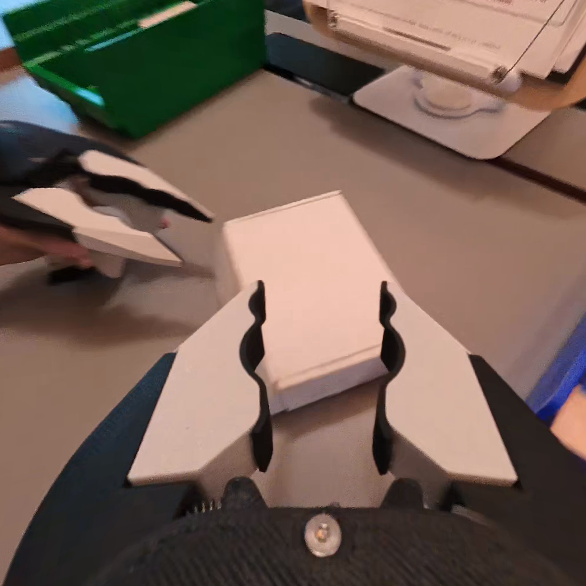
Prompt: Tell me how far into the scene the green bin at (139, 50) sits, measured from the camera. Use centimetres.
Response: 41.0 centimetres

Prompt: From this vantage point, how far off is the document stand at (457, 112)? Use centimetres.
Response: 41.4 centimetres

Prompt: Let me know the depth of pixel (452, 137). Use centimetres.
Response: 39.2 centimetres

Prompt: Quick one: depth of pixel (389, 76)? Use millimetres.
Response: 489 millimetres

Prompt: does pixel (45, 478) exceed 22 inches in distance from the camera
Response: no

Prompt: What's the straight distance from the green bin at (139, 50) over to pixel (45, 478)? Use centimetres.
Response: 44.6 centimetres

